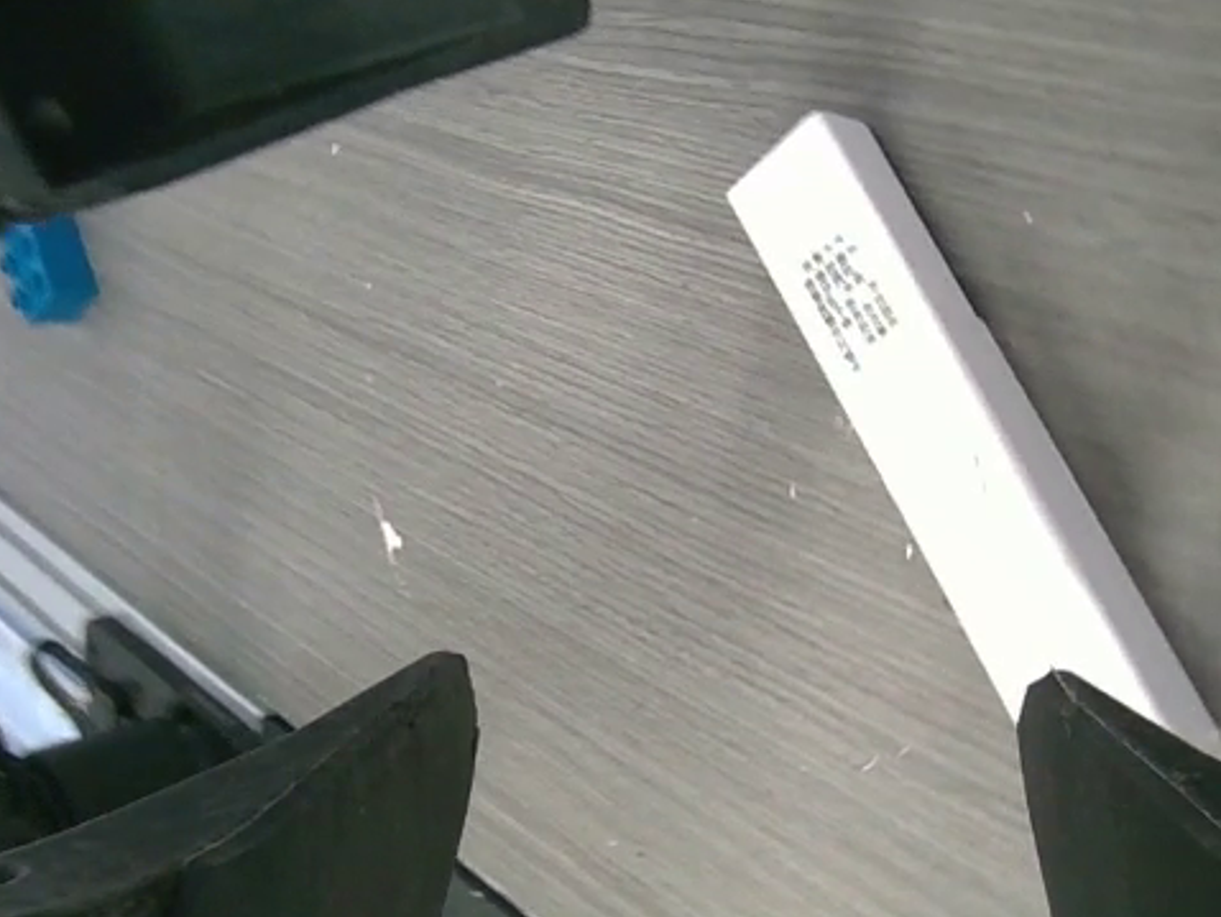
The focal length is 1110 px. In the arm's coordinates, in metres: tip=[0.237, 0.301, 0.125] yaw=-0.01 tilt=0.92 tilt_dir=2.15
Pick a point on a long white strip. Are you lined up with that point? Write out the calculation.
Long white strip: at (1051, 609)
Going straight down, the gripper lands at: (1019, 591)
Error right in the image ≈ 0.007 m
Error up in the image ≈ -0.003 m
Image right, in the arm's axes = (cos(yaw), sin(yaw)) = (cos(-0.01), sin(-0.01)) = (1.000, -0.010)
Image up, in the arm's axes = (-sin(yaw), cos(yaw)) = (0.010, 1.000)
Move = error right · image right + error up · image up = 0.007 · (1.000, -0.010) + (-0.003) · (0.010, 1.000) = (0.007, -0.003) m
Goal = tip + move = (0.237, 0.301) + (0.007, -0.003) = (0.244, 0.298) m
Distance to move = √(0.007² + (-0.003)²) = 0.008 m
Lined up (within 0.02 m)? 0.008 < 0.02, so yes
